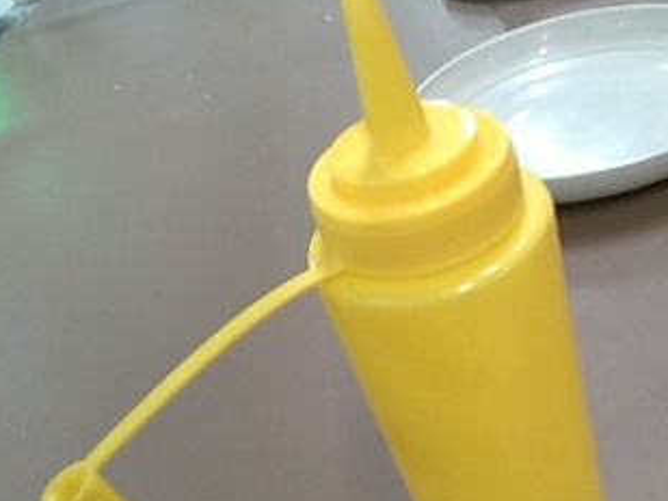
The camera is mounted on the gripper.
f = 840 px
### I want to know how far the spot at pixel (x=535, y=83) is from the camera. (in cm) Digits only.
49.7

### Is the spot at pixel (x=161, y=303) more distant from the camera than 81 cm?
No

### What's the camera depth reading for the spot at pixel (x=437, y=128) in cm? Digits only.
14.8

